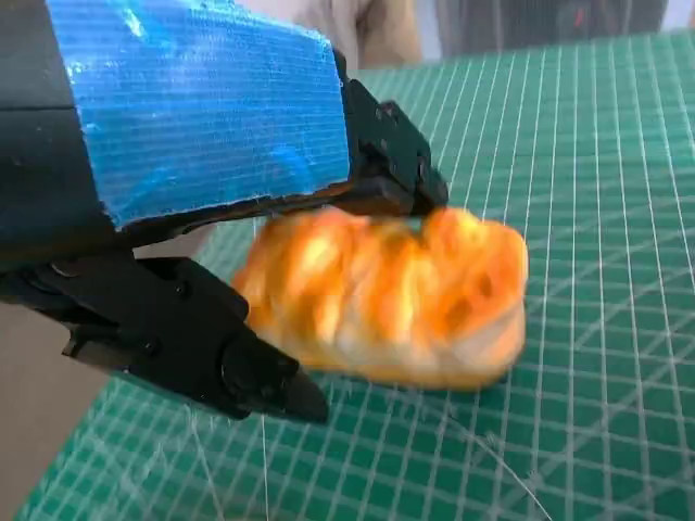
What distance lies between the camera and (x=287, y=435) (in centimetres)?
15.7

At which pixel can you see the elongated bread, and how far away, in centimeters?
(391, 294), 13.5 centimeters

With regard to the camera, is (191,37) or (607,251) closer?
(191,37)

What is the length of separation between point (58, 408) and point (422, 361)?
0.575 feet

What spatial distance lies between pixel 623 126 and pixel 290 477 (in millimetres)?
226

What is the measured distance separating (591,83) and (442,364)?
20.9 centimetres

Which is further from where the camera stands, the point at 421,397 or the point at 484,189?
the point at 484,189

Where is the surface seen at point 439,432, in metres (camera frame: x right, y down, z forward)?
(0.031, 0.057, 0.142)

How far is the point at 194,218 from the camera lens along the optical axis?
0.213 ft

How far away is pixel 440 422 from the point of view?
0.473ft

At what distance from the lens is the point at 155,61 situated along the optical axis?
0.189 ft

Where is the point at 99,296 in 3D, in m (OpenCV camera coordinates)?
(-0.040, 0.005, 0.068)

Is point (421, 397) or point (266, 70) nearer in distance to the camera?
point (266, 70)

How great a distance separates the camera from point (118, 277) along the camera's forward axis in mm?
71

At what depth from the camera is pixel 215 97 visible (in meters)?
0.064

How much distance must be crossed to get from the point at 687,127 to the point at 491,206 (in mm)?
101

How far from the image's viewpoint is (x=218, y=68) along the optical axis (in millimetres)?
64

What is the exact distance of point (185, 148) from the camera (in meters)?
0.061
